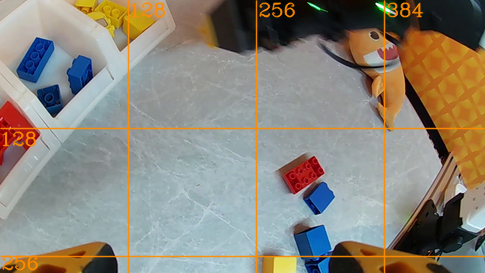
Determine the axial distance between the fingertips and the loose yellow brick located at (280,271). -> 0.117 metres
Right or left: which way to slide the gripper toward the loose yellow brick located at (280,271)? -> right
